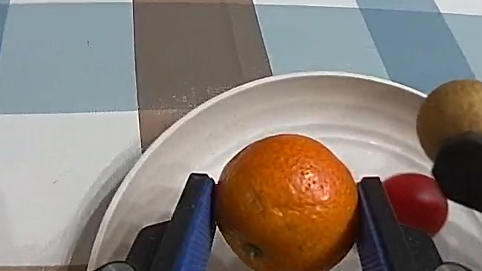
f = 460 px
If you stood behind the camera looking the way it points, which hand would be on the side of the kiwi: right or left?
right
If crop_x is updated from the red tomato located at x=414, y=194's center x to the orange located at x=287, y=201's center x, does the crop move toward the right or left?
left
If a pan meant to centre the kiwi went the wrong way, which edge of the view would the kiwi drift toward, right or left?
right
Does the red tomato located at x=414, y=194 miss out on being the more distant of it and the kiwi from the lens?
no
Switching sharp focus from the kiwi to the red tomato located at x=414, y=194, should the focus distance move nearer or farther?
farther
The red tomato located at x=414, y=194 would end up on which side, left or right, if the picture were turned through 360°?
right
